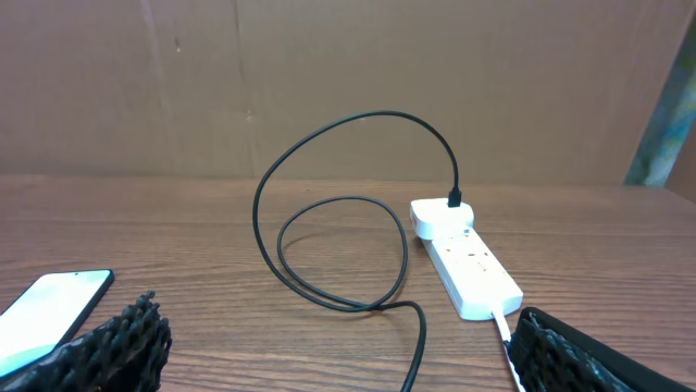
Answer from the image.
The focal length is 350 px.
- tool tip to the phone: 369 millimeters.
